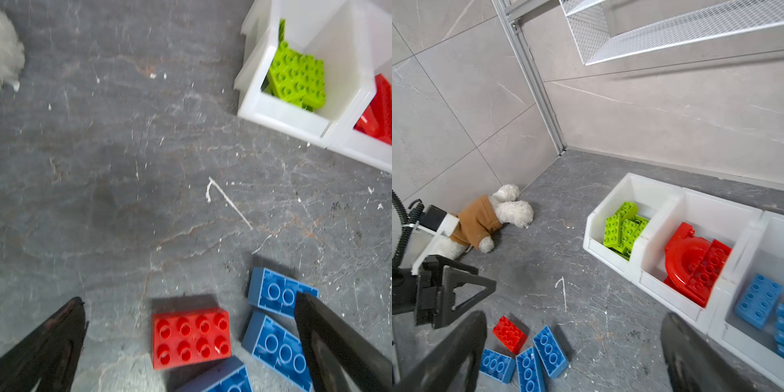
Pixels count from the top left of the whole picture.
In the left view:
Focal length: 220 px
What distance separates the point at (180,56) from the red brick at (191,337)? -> 0.277 m
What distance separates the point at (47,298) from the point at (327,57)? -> 0.391 m
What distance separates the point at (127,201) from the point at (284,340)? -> 0.189 m
